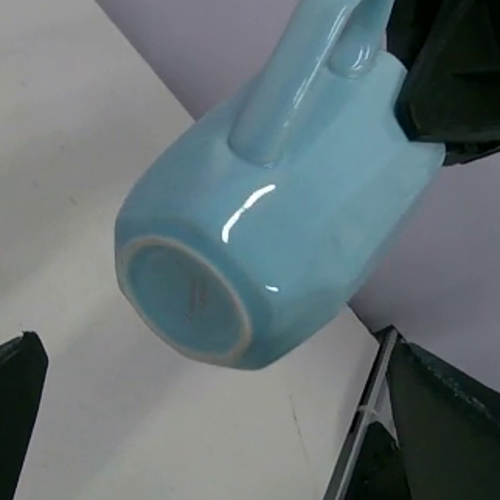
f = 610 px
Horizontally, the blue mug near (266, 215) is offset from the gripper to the right.
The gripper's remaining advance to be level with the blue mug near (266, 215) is 3.7 centimeters.
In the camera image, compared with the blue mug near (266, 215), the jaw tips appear lower.
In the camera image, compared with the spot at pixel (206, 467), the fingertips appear higher.
